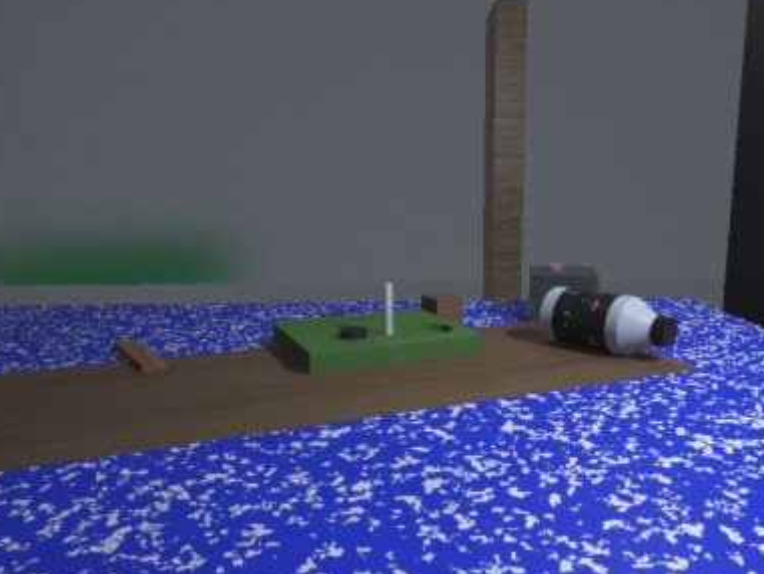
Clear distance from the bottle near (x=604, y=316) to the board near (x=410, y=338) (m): 0.070 meters
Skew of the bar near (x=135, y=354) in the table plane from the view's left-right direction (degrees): 58 degrees
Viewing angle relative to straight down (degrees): 81 degrees
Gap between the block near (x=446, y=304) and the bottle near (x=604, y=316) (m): 0.123 meters
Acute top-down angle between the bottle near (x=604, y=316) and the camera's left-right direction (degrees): 49 degrees
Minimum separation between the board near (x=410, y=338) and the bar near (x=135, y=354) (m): 0.114 meters
